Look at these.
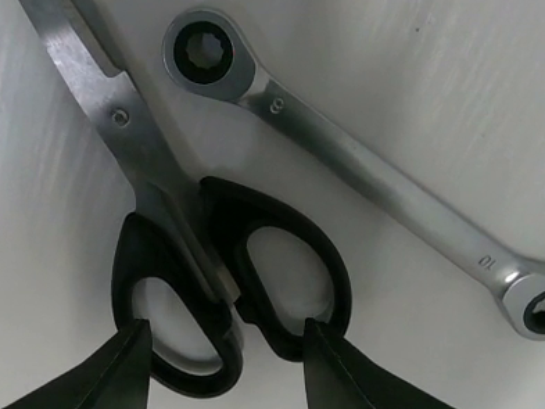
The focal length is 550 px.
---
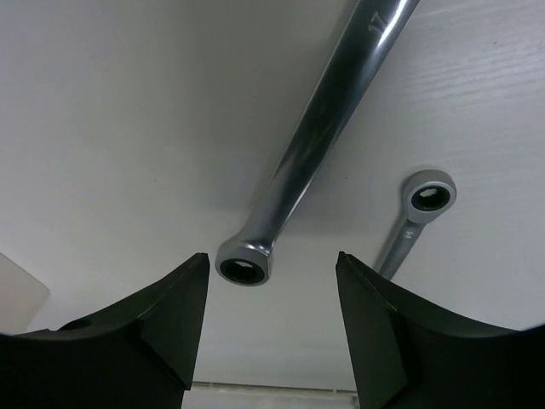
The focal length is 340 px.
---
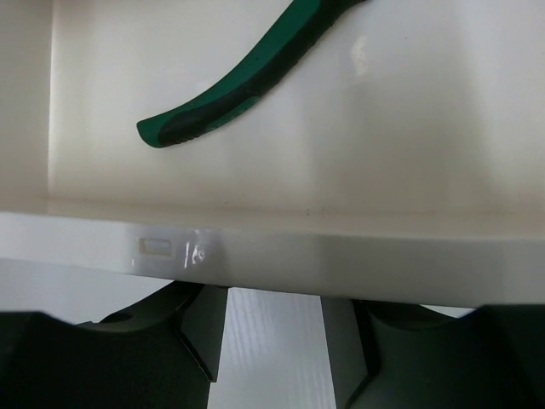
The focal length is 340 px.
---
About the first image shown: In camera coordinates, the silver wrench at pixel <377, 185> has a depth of six inches.
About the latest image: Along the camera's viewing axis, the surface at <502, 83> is five inches out.
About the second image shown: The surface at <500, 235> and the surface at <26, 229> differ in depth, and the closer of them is the surface at <500, 235>.
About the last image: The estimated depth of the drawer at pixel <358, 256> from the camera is four inches.
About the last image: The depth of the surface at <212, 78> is six inches.
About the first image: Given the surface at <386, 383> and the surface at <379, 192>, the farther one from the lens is the surface at <379, 192>.
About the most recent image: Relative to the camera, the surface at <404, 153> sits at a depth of five inches.
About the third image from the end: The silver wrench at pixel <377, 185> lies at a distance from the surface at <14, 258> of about four inches.
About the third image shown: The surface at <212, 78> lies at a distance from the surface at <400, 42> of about three inches.
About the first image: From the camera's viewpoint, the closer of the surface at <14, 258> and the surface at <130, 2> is the surface at <130, 2>.
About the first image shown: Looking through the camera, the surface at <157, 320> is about six inches away.
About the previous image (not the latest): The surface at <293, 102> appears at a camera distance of five inches.
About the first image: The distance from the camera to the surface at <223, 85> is five inches.
